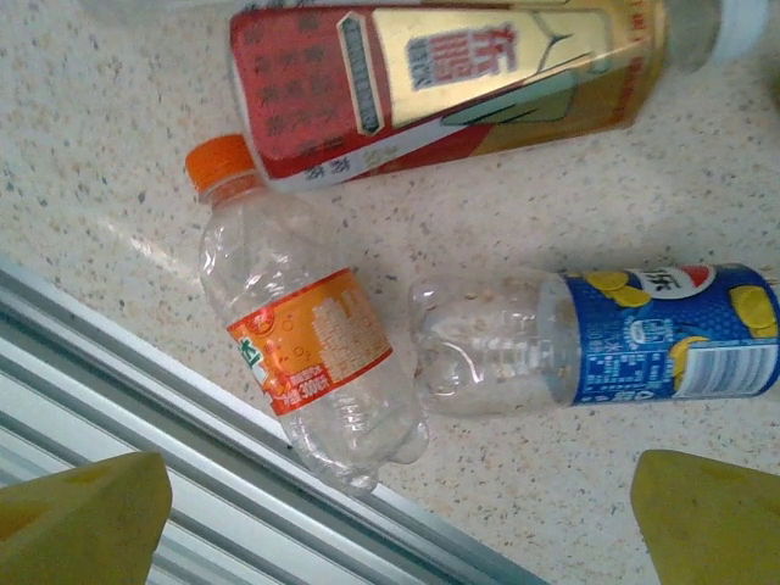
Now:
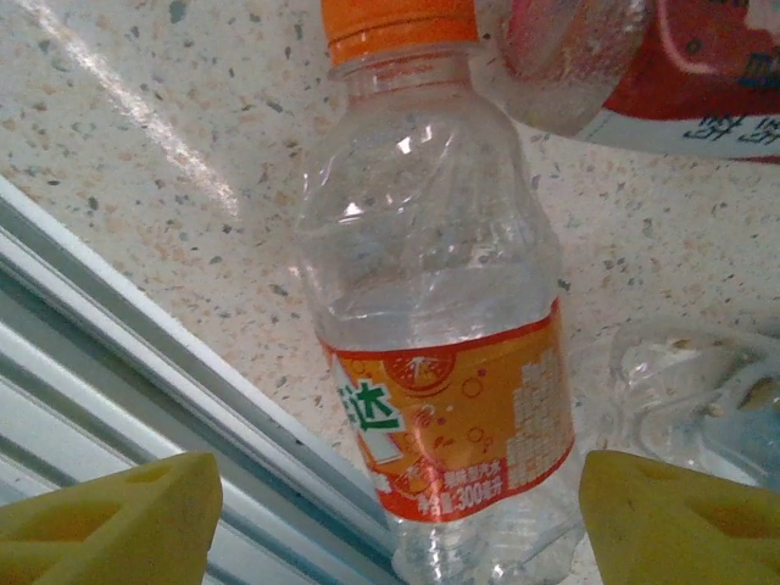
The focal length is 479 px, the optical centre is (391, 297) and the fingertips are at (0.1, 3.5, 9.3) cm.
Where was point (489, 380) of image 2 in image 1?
[295, 319]
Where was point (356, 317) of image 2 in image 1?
[228, 306]
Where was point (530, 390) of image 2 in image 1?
[323, 321]
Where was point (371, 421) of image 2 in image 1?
[250, 360]
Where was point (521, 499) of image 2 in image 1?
[344, 389]
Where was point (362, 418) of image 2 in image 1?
[248, 361]
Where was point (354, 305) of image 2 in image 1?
[226, 300]
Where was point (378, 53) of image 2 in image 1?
[213, 184]
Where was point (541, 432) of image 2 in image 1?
[342, 345]
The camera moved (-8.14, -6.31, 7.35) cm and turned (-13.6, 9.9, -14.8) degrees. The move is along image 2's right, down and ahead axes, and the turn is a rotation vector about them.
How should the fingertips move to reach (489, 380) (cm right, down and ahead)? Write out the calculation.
Same point in image 1: (295, 319)
Lens distortion: small
Corrected for the turn = (295, 319) rotated by (13.6, -9.9, 14.8) degrees = (215, 164)
Parallax in x = 215 − 489 = -274 px
Pixels from centre = 215 − 391 = -176 px
Depth = (focal length × move right − pixels from centre × move ahead) ÷ parallax = (479 × (-8.14) − (-176) × 7.35) ÷ (-274) = (-3899.06 − (-1293.6)) ÷ (-274) = -2605.46 ÷ (-274) = 9.5 cm
Right of the camera = (x − centre x) × depth ÷ focal length = (489 − 391) × 9.5 ÷ 479 = 1.9 cm
Down from the camera = (y − centre y) × depth ÷ focal length = (380 − 297) × 9.5 ÷ 479 = 1.6 cm
Offset = (right, down, depth) − fingertips = (1.9, 1.6, 9.5) − (0.1, 3.5, 9.3) = (1.8, -1.9, 0.2) cm
Between the fingers? maybe
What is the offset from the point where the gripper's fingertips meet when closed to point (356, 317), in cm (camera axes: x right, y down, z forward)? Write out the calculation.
Same point in image 1: (228, 306)
Lens distortion: small
Corrected for the turn = (228, 306) rotated by (13.6, -9.9, 14.8) degrees = (141, 128)
Parallax in x = 141 − 356 = -215 px
Pixels from centre = 141 − 391 = -250 px
Depth = (focal length × move right − pixels from centre × move ahead) ÷ parallax = (479 × (-8.14) − (-250) × 7.35) ÷ (-215) = (-3899.06 − (-1837.5)) ÷ (-215) = -2061.56 ÷ (-215) = 9.6 cm
Right of the camera = (x − centre x) × depth ÷ focal length = (356 − 391) × 9.6 ÷ 479 = -0.7 cm
Down from the camera = (y − centre y) × depth ÷ focal length = (317 − 297) × 9.6 ÷ 479 = 0.4 cm
Offset = (right, down, depth) − fingertips = (-0.7, 0.4, 9.6) − (0.1, 3.5, 9.3) = (-0.8, -3.1, 0.3) cm
Between the fingers? no
